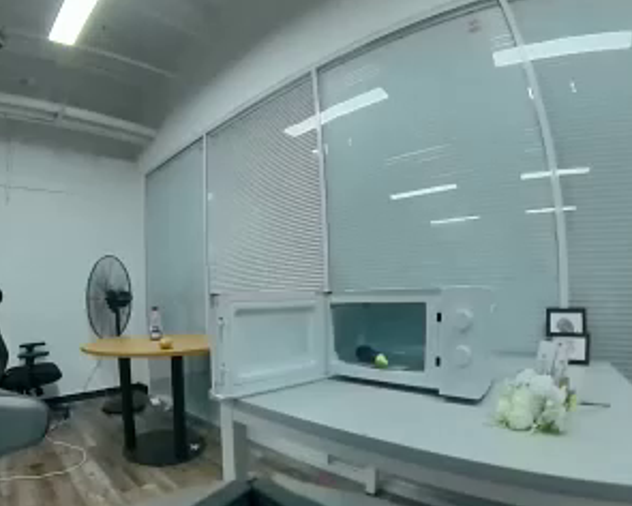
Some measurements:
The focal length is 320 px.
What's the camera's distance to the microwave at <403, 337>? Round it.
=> 3 ft
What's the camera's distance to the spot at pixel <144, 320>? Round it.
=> 10 ft
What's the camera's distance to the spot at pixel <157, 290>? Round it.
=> 9 ft
